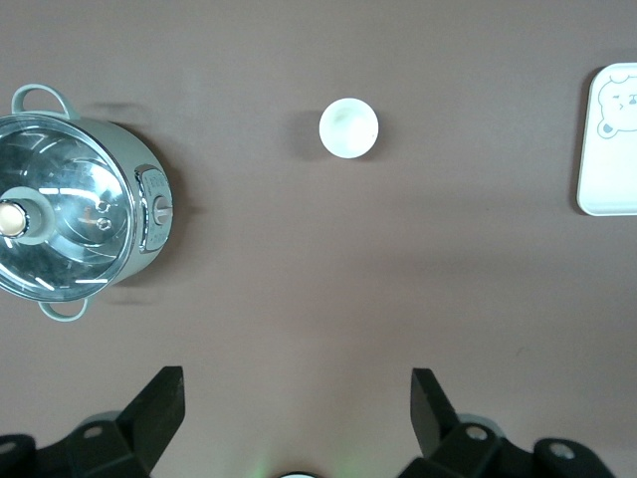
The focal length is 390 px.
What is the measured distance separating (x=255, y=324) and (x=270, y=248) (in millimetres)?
136

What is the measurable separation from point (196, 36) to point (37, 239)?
355 mm

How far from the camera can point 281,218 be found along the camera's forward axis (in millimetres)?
619

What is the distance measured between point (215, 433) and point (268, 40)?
26.59 inches

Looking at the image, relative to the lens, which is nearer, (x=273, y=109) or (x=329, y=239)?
(x=273, y=109)

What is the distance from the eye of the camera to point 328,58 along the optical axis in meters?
0.567

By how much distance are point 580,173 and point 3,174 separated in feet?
2.686

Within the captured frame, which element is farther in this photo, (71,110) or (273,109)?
(273,109)

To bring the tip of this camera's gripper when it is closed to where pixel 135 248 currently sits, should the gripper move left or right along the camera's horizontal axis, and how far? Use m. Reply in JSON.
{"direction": "left", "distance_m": 0.239}

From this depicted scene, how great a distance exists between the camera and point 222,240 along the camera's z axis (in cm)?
62.9

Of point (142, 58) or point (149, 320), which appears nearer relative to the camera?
point (142, 58)

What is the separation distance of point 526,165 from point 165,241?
564 mm

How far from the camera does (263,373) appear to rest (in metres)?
0.679

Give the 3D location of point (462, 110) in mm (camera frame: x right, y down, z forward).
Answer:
(212, -201, 578)

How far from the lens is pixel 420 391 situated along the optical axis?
0.136 metres

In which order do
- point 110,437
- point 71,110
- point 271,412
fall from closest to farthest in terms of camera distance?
point 110,437 → point 71,110 → point 271,412

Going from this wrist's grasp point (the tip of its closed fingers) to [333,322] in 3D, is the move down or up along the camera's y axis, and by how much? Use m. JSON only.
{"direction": "down", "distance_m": 0.071}

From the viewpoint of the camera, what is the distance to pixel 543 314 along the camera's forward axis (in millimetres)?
644

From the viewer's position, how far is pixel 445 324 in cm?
65.1

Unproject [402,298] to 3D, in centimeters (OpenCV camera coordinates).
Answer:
(13.5, 9.1, 64.3)

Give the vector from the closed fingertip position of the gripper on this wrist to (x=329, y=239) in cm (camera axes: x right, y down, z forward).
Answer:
(2.4, -6.8, 46.1)

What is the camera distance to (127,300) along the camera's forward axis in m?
0.655

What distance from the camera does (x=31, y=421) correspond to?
0.711m

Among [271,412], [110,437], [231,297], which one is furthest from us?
[271,412]

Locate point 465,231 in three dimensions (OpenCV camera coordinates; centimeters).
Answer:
(23.0, -1.9, 61.7)

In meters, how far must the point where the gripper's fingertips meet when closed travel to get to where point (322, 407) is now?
0.575

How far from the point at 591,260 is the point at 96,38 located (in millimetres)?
845
